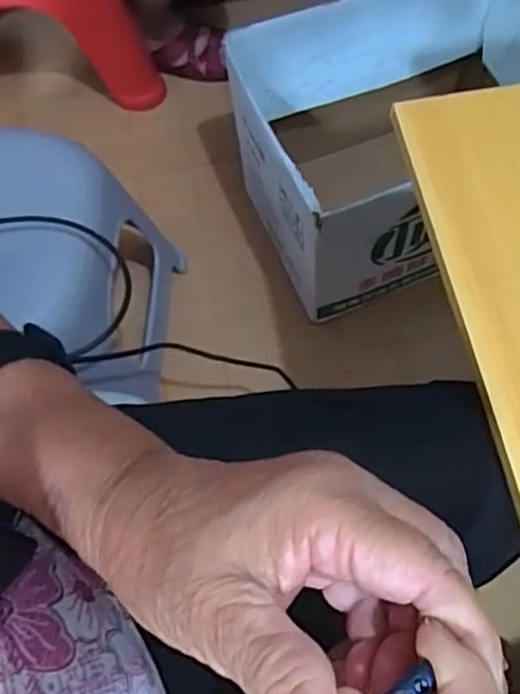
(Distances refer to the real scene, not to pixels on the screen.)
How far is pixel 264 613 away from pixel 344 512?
0.126 feet

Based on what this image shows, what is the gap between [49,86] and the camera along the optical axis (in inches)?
41.93

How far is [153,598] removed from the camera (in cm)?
21.3

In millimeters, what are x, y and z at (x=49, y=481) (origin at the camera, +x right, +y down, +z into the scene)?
(-71, 46, 239)

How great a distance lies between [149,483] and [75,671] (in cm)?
9.5

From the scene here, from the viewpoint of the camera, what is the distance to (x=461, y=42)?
33.56 inches

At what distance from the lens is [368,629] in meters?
0.232

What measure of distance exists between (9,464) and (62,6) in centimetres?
82.3

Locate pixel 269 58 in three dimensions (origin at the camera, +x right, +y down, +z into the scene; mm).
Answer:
(17, -364, 792)

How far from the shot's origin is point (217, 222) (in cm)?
98.5

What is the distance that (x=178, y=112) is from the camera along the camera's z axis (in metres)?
1.061

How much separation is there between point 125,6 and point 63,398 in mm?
825

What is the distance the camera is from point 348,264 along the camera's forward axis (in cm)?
76.8

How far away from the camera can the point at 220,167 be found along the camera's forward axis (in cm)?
102.0

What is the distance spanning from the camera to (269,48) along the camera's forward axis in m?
0.784

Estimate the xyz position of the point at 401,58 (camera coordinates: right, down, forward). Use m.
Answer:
(0.202, -0.405, 0.855)
